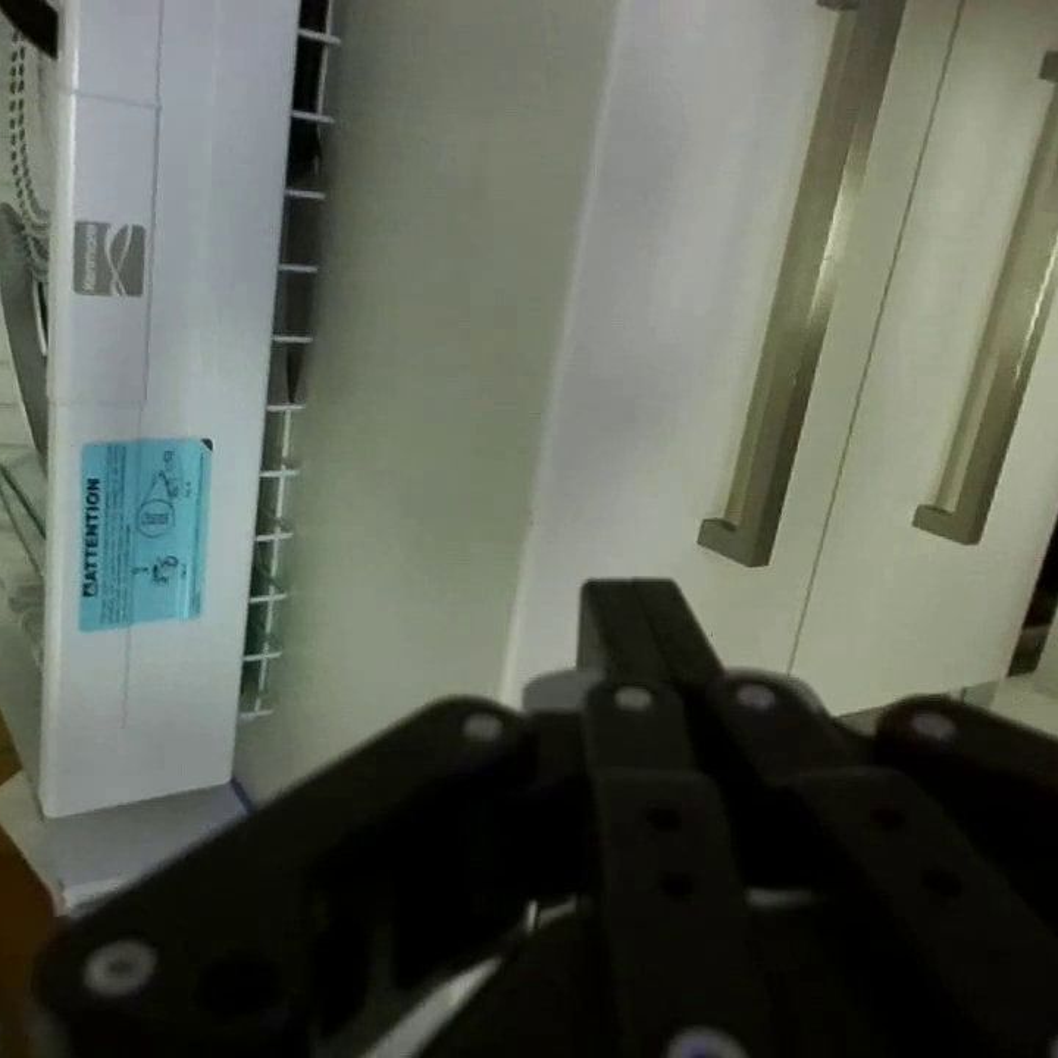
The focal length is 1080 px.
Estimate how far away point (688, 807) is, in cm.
9.9
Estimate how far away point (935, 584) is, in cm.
60.5
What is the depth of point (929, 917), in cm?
8.5
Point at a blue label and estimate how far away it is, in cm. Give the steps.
Position in the image: (144, 538)
Opposite edges: (142, 623), (147, 438)
Apparent size = √((147 − 142)² + (623 − 438)²) = 185 px
Real size ≈ 9.5 cm
Distance = focal length × real size / apparent size = 1080 × 9.5 / 185 = 55.5 cm
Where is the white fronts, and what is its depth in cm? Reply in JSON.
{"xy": [983, 221], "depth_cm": 51.4}
